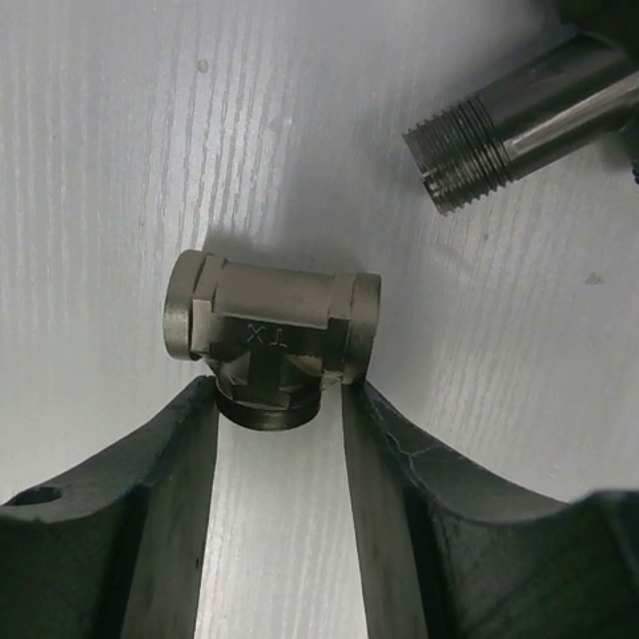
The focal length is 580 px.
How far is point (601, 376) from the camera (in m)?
0.141
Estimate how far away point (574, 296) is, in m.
0.135
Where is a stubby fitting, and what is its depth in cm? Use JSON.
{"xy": [277, 325], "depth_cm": 12.2}
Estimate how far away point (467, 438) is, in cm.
15.2
